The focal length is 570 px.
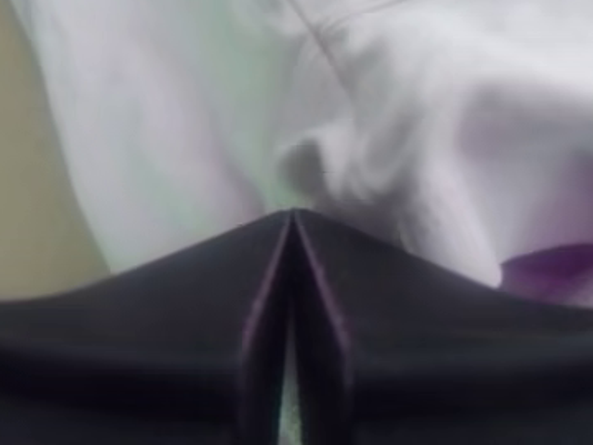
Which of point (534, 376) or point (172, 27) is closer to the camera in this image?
point (534, 376)

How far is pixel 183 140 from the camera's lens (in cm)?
15.4

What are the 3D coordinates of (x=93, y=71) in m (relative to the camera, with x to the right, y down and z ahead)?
(-0.066, -0.046, 0.170)

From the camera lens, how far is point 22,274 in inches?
9.19

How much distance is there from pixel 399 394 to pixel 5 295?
0.806 feet

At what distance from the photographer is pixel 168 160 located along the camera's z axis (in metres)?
0.156

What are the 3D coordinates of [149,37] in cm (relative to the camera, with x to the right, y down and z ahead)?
(-4.5, -5.5, 16.2)

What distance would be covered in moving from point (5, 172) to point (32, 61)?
53mm

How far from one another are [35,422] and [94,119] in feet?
0.476

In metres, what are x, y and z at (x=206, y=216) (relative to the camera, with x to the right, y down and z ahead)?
(-0.024, -0.001, 0.150)

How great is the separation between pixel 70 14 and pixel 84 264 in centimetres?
9.6

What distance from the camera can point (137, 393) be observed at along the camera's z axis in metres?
0.040

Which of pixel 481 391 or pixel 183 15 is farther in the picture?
pixel 183 15

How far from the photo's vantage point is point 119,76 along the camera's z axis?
0.543ft

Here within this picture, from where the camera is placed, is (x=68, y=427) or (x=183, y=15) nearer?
(x=68, y=427)

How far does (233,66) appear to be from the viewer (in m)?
0.144

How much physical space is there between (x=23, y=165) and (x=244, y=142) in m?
0.139

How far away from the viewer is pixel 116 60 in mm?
167

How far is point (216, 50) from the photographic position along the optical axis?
0.148 metres

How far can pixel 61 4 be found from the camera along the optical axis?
17.9 centimetres

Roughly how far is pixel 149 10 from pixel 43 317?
0.455 feet
